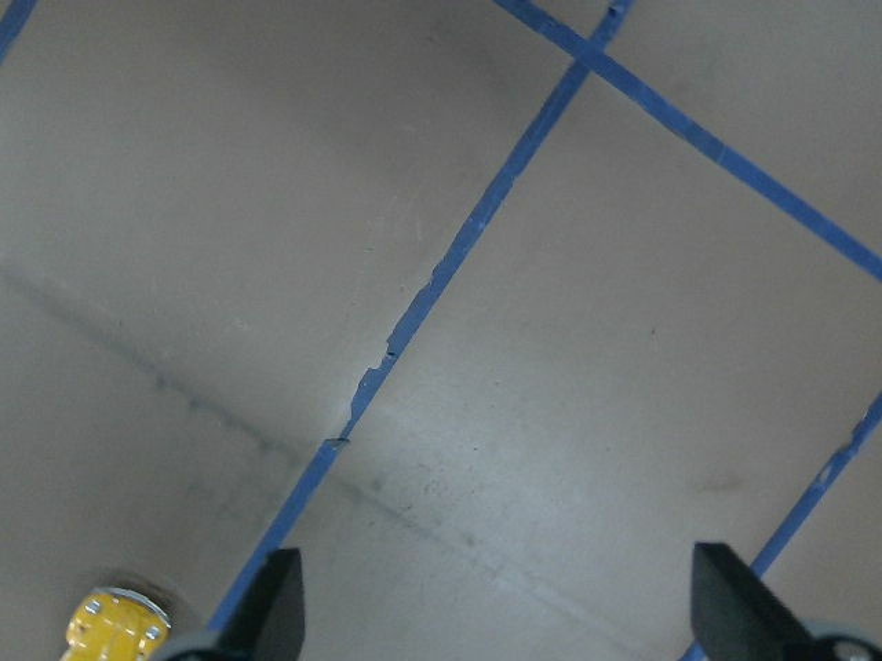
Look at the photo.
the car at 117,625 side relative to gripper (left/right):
Left.
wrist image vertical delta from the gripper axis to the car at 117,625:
4.3 in down.
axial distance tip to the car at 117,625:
6.3 in.
